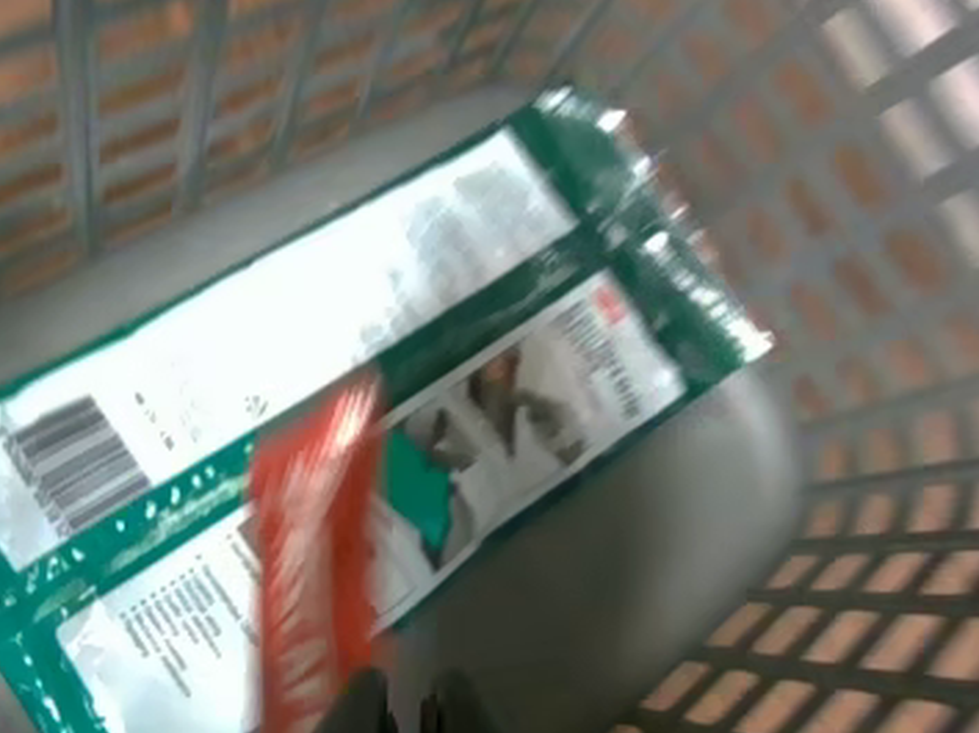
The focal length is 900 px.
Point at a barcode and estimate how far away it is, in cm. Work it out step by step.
Pixel: (81, 474)
Edge pixels: (45, 416), (106, 512)
Apparent size = √((106 − 45)² + (512 − 416)²) = 114 px
Physical size ≈ 3.6 cm
Depth = focal length × physical size ÷ apparent size = 900 × 3.6 ÷ 114 = 28.4 cm
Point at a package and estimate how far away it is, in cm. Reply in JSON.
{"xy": [507, 283], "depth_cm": 34.5}
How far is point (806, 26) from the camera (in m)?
0.275
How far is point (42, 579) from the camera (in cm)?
27.1
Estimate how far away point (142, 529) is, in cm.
28.4
